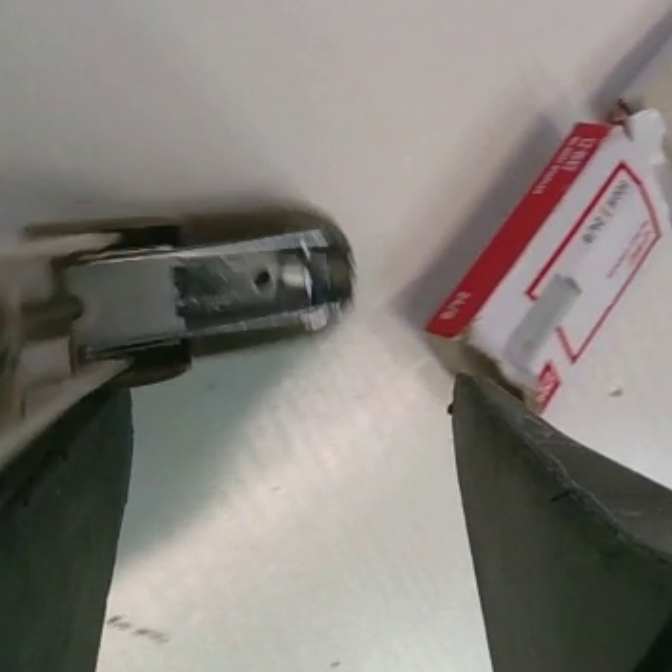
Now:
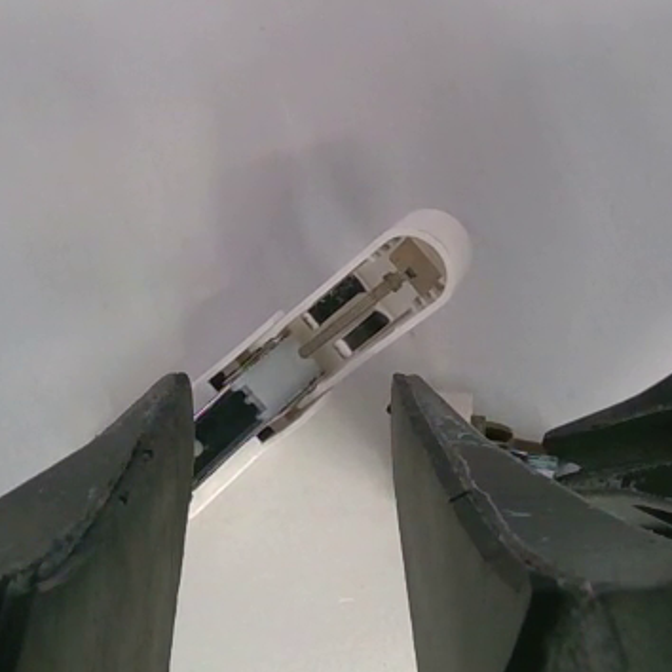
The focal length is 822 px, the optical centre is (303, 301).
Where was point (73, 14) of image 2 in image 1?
out of view
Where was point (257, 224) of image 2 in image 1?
out of view
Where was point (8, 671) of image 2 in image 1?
on the gripper
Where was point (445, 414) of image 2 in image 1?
on the gripper
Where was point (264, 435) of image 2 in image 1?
out of view
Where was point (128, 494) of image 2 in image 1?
on the gripper
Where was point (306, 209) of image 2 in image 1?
out of view
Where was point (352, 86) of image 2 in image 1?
out of view
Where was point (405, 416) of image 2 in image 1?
on the gripper
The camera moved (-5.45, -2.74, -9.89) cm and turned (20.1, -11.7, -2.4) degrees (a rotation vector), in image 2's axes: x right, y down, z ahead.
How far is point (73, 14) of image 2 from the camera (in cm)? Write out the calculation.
Same point in image 1: out of view, so can't triangulate
Depth ≈ 25.2 cm
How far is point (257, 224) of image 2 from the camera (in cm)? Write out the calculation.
Same point in image 1: out of view, so can't triangulate
Depth ≈ 25.3 cm
